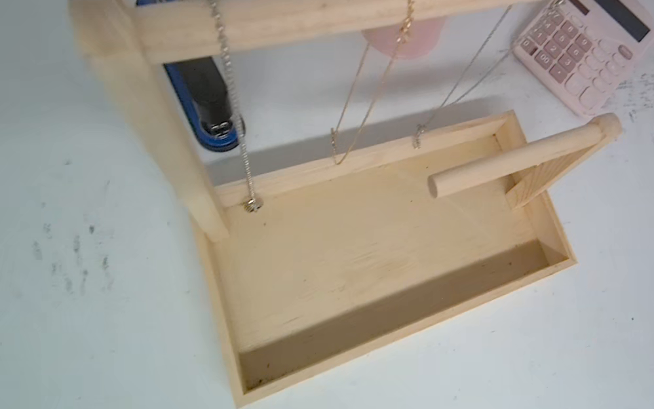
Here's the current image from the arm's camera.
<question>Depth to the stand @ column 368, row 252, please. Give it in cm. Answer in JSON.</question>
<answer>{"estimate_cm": 39.0}</answer>
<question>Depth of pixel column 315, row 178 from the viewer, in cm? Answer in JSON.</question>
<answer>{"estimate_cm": 39.3}</answer>
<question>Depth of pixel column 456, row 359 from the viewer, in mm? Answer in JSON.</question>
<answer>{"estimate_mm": 371}</answer>
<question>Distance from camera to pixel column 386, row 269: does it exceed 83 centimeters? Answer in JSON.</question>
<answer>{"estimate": false}</answer>
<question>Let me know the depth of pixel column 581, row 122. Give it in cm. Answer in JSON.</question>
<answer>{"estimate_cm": 45.2}</answer>
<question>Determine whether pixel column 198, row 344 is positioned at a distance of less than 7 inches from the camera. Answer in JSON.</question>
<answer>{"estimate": false}</answer>
